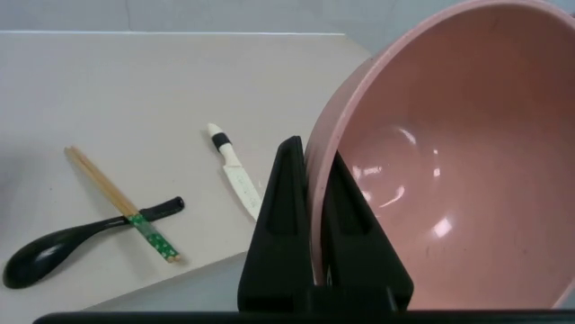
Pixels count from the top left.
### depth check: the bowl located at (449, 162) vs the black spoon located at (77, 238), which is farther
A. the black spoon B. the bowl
A. the black spoon

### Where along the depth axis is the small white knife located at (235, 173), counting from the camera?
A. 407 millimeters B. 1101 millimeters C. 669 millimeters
A. 407 millimeters

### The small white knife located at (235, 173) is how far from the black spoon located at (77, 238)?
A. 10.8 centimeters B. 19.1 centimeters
B. 19.1 centimeters

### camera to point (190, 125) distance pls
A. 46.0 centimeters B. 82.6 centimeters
A. 46.0 centimeters

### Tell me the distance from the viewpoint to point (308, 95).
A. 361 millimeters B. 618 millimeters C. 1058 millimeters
B. 618 millimeters

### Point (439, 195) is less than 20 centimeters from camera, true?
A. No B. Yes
B. Yes

